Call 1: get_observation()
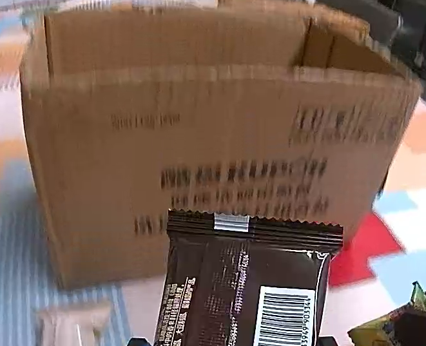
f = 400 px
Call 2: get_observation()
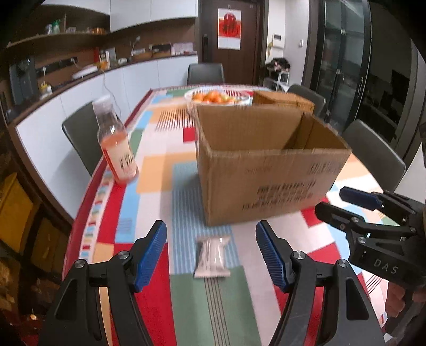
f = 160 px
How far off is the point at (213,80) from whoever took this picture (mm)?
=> approximately 1460 millimeters
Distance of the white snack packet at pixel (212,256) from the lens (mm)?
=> approximately 209 millimeters
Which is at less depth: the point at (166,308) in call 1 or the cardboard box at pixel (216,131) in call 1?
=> the point at (166,308) in call 1
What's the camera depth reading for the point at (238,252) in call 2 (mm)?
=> approximately 236 millimeters
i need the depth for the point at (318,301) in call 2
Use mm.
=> approximately 161 millimeters
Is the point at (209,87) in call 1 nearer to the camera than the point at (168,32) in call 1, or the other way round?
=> the point at (209,87) in call 1
